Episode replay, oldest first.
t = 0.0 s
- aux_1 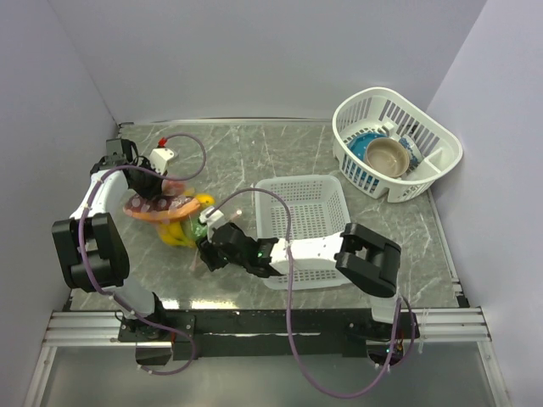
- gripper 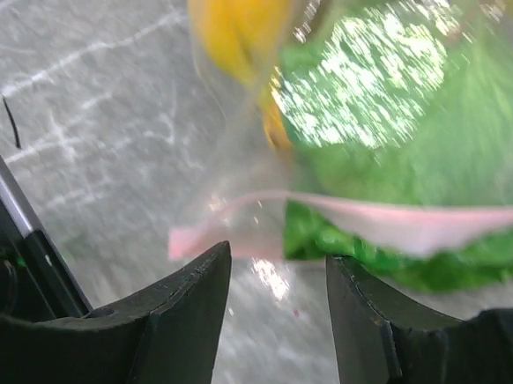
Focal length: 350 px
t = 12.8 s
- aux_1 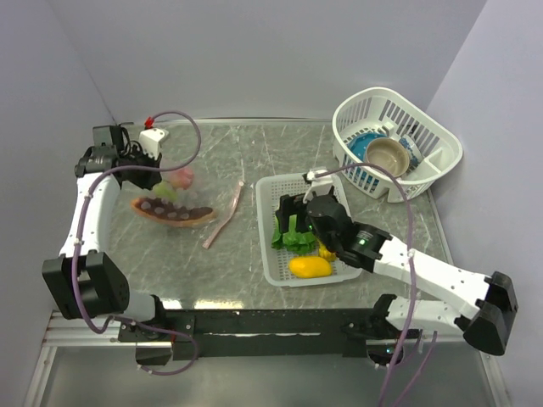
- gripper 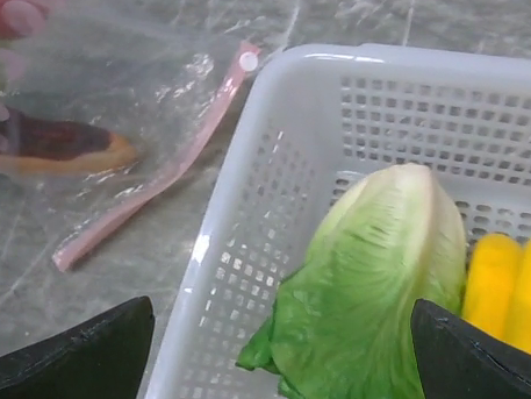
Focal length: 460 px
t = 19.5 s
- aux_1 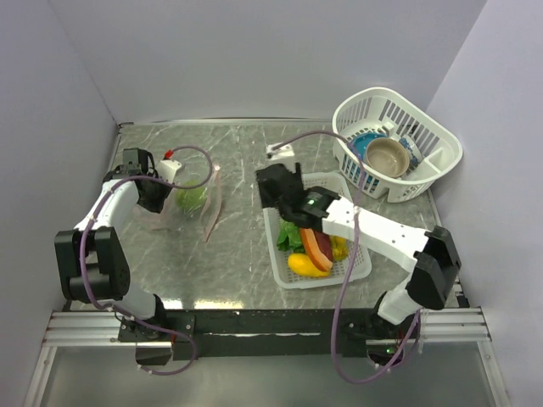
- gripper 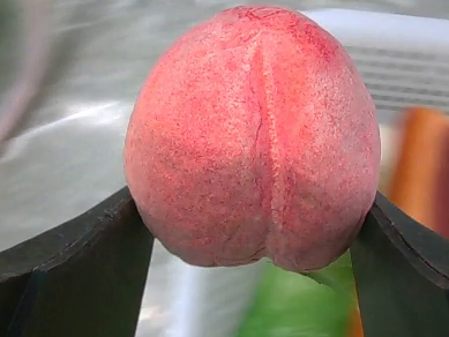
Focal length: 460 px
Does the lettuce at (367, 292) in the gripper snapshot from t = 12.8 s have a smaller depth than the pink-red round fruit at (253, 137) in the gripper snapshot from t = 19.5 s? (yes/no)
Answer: no
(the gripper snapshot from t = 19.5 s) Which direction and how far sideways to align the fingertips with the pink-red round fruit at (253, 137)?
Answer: right 2 mm
